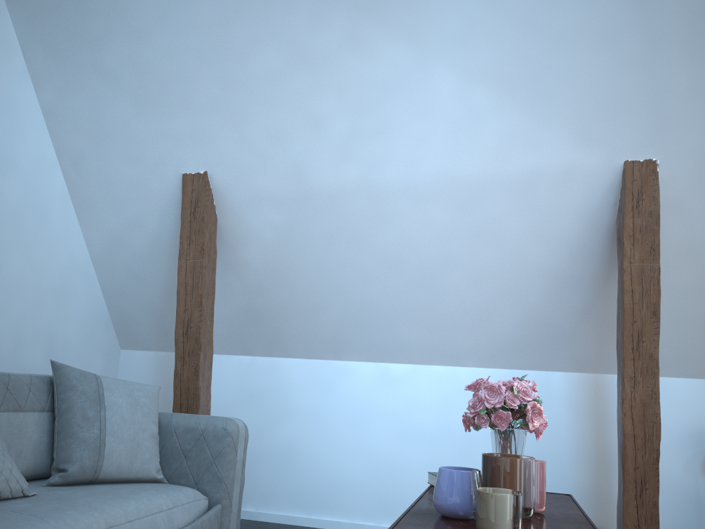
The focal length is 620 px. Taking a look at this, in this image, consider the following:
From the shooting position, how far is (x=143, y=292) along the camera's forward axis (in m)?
3.83

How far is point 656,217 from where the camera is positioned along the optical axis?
2.79m

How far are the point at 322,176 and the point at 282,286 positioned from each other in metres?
0.74

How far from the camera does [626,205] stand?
9.25 ft

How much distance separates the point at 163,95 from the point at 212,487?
1.93 metres

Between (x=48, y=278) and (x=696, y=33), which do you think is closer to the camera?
(x=696, y=33)

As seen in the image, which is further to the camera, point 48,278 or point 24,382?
point 48,278

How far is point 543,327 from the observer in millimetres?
3335

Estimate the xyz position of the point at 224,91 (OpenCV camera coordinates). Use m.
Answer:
(-0.64, -0.86, 3.09)

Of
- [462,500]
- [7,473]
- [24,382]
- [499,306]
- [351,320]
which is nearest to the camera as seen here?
[462,500]

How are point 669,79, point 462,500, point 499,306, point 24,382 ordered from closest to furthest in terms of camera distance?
point 462,500 → point 24,382 → point 669,79 → point 499,306

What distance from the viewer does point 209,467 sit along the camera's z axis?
8.92 ft

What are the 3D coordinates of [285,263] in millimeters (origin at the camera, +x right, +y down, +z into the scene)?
(-379, -6, 3500)

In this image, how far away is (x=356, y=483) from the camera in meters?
3.56

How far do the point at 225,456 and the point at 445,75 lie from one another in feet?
6.45

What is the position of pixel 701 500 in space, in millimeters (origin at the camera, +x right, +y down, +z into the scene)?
(1766, 1194, 3154)

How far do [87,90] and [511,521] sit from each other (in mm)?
3004

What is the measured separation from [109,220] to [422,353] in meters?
1.98

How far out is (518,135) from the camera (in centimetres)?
288

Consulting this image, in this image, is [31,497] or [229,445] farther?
[229,445]

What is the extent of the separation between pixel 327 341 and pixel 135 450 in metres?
1.41

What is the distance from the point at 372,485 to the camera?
3.54m

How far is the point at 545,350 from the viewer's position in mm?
3398
